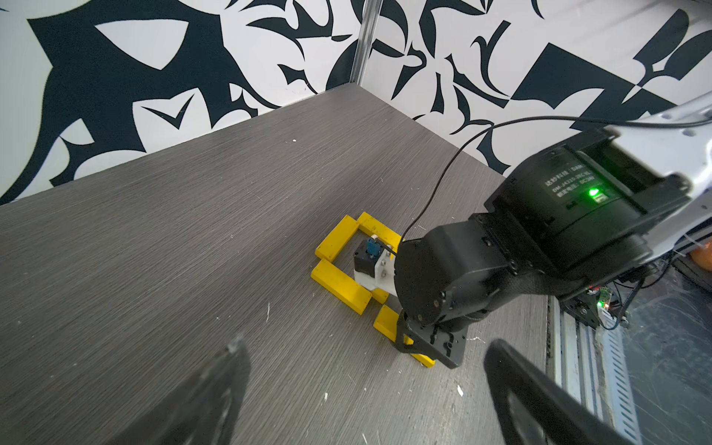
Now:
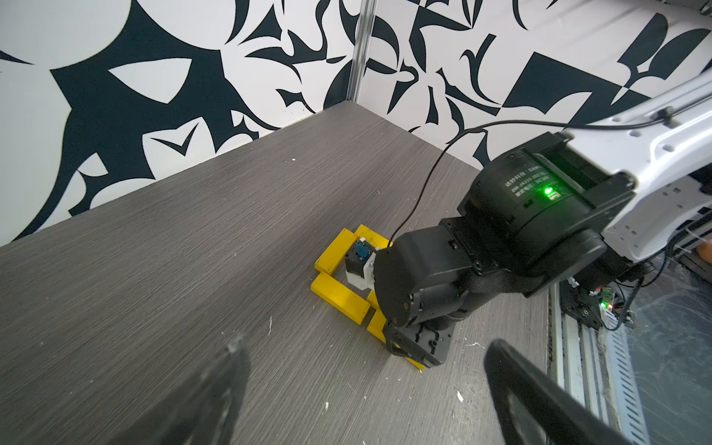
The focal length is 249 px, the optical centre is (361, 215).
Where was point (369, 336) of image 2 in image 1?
[371, 328]
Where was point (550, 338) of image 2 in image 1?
[549, 335]
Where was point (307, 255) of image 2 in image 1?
[307, 240]
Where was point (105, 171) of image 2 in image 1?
[90, 140]
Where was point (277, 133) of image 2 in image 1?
[277, 111]
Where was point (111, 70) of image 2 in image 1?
[98, 26]
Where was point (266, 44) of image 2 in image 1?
[270, 13]
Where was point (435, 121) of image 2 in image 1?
[440, 110]
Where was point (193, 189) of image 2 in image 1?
[187, 165]
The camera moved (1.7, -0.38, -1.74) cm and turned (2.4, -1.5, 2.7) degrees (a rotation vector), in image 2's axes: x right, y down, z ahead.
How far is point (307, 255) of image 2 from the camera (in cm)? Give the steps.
Same point in image 1: (307, 240)
Lens distortion: small
Without the rotation = (307, 240) rotated by (-2.4, 1.5, -2.7) degrees = (315, 253)
Shift in x = 315 - 307 = 8 px, too small to triangulate
Depth by eye ≈ 42.1 cm
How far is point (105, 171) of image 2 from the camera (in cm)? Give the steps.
Same point in image 1: (90, 140)
Lens distortion: small
Without the rotation = (90, 140) rotated by (-2.4, 1.5, -2.7) degrees = (104, 165)
Shift in y = 165 - 171 = -6 px, too small to triangulate
Depth by eye ≈ 39.6 cm
